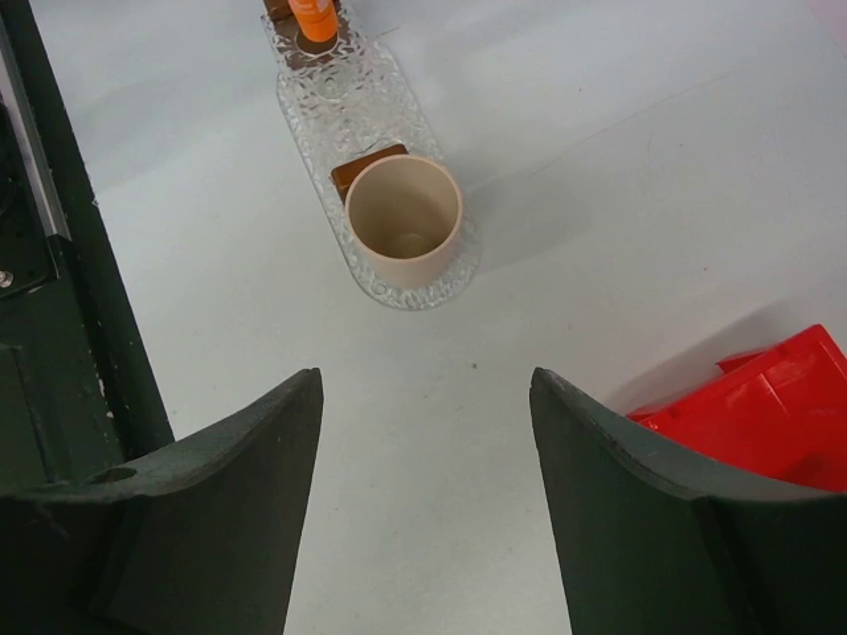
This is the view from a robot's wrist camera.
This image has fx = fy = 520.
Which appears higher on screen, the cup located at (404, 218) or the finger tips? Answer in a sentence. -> The cup located at (404, 218) is higher in the photo.
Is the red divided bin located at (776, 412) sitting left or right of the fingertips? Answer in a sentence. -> Aligning the TCP with the red divided bin located at (776, 412) requires a shift to the right.
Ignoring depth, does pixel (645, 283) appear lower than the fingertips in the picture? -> No.
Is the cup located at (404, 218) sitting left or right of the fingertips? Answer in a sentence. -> Aligning the TCP with the cup located at (404, 218) requires a shift to the left.
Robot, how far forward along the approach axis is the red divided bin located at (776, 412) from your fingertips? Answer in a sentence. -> Along where the gripper points, the separation between its tips and the red divided bin located at (776, 412) is 12.2 cm.
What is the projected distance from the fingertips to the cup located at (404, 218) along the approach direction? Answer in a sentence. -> Depth-wise, along the approach, the cup located at (404, 218) lies in front of the fingers by 24.9 cm.
